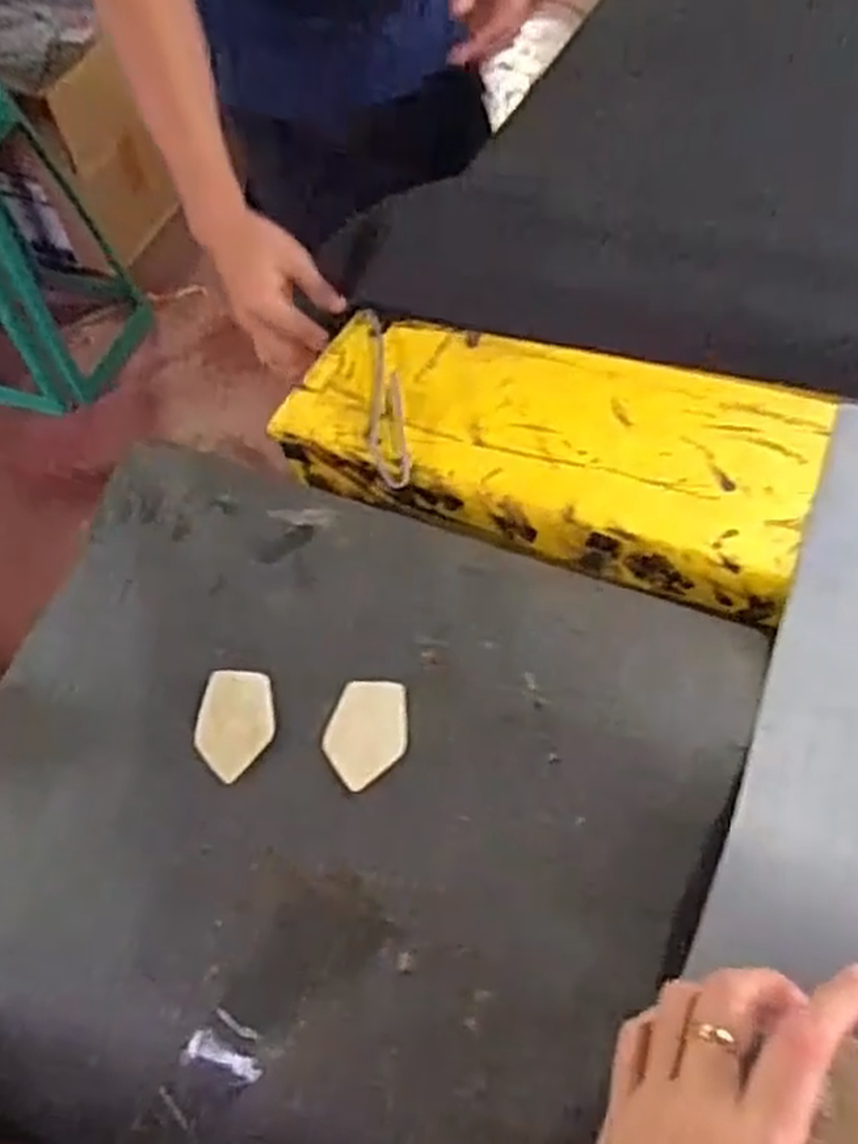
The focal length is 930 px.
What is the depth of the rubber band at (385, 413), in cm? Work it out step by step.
Edges: (370, 313), (395, 490)
Physical span ~ 12.3 cm
Apparent span = sqrt((395 - 370)**2 + (490 - 313)**2) = 179 px
Distance = focal length * physical span / apparent span = 930 * 12.3 / 179 = 63.9 cm
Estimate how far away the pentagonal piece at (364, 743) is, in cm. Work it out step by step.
Edges: (359, 680), (359, 792)
Physical span ~ 5.4 cm
Apparent span = 792 - 680 = 112 px
Distance = focal length * physical span / apparent span = 930 * 5.4 / 112 = 44.8 cm
